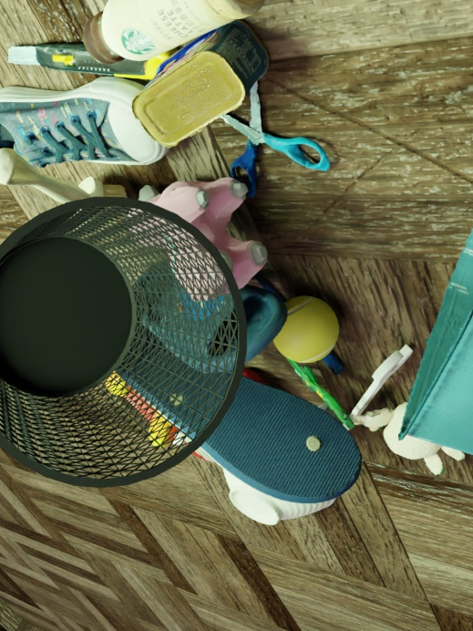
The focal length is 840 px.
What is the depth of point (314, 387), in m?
0.870
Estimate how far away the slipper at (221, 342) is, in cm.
83.1
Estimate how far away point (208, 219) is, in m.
0.745
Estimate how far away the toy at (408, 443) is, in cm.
85.8
